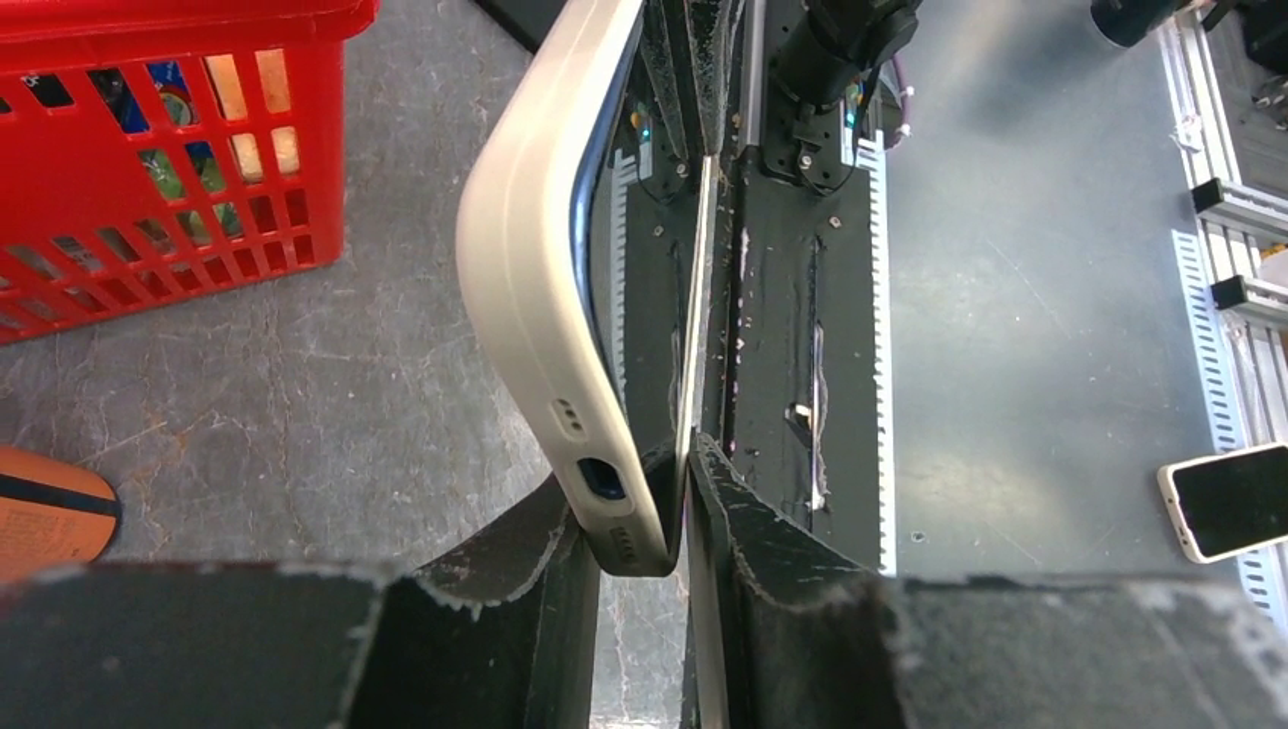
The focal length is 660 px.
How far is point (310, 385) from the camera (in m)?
0.379
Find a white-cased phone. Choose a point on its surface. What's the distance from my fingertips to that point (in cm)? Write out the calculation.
Where the fingertips would meet: at (646, 448), depth ≈ 14.9 cm
White-cased phone: at (1229, 501), depth ≈ 55.2 cm
Ahead = object depth − fingertip depth = 55.2 − 14.9 = 40.3 cm
Right of the fingertips ≈ 49.1 cm
Down from the fingertips ≈ 9.7 cm
Straight-line distance = √(ahead² + right² + down²) = √(40.3² + 49.1² + 9.7²) = 64.3 cm
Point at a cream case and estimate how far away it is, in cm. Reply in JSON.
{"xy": [524, 274], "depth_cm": 6.6}
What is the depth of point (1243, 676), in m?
0.032
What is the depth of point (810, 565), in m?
0.077
